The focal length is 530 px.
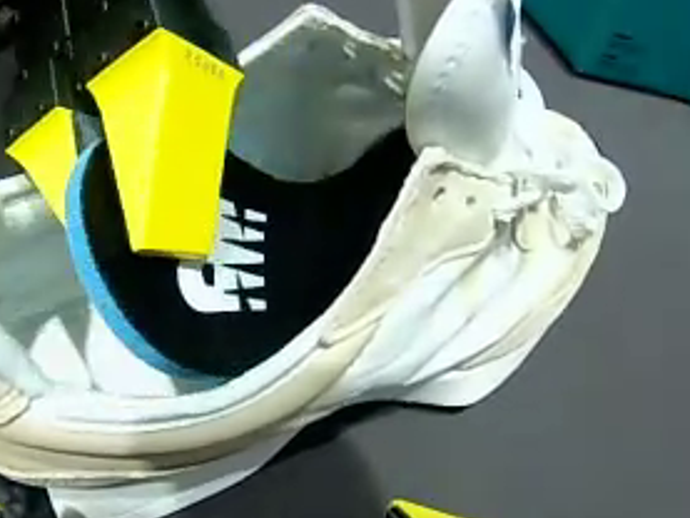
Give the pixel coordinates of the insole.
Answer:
(225, 265)

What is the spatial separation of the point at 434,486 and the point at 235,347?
0.12 m

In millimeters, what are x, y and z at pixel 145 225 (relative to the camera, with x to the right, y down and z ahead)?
(-34, -6, 86)

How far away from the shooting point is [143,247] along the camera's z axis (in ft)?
0.28

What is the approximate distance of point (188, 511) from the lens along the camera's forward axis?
6.26 inches

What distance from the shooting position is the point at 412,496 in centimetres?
18.2

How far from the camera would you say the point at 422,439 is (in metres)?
0.20

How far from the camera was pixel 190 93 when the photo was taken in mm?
91

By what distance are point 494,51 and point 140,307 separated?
82mm

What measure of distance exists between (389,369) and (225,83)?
0.08 meters

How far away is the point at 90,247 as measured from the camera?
85mm

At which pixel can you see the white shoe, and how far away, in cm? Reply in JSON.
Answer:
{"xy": [449, 290], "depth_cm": 13.1}

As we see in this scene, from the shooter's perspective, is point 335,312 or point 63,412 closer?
point 63,412

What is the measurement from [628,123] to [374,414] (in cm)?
32.9

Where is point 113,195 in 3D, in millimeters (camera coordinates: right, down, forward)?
(-43, -13, 93)

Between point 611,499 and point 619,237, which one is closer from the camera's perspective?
point 611,499

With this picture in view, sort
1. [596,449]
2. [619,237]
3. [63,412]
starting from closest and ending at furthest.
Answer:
[63,412], [596,449], [619,237]

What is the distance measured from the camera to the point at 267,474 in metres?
0.17

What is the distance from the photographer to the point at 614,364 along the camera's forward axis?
0.24 m
